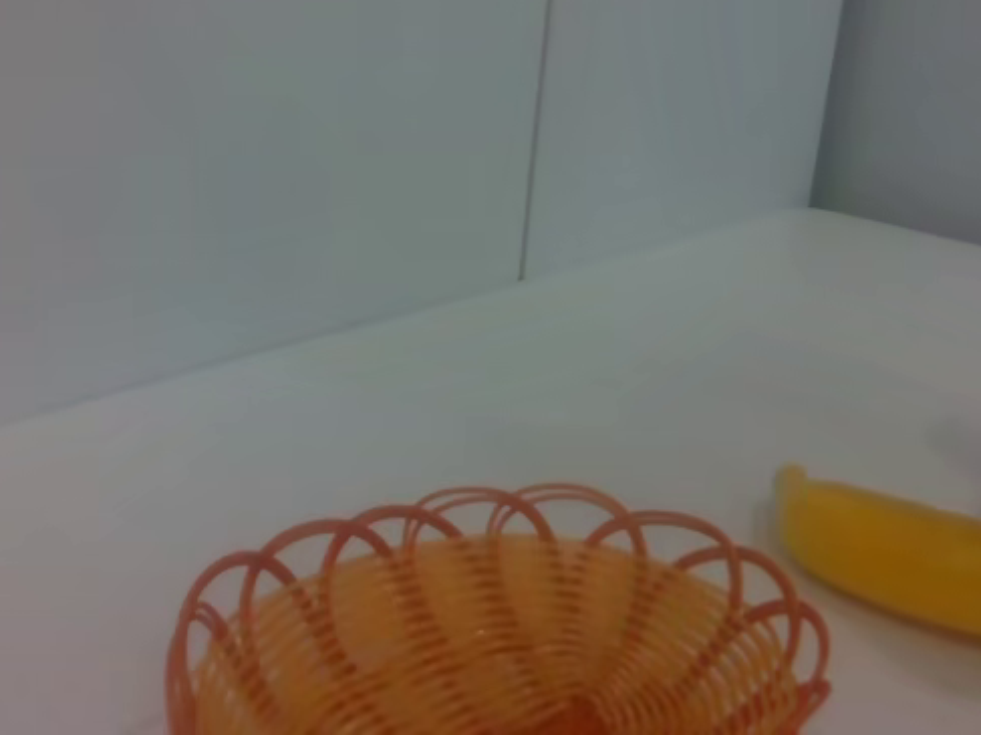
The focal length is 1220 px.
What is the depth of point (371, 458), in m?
0.504
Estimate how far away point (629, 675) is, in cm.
34.2
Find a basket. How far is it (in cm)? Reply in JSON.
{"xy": [502, 625], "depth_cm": 35.1}
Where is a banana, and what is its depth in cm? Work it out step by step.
Pixel: (923, 562)
Edge pixels: (875, 603), (904, 503)
Apparent span = sqrt((904 - 875)^2 + (603 - 503)^2) = 104 px
True span ≈ 3.5 cm
Depth = focal length * true span / apparent span = 1220 * 3.5 / 104 = 41.1 cm
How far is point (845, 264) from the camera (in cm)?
81.3
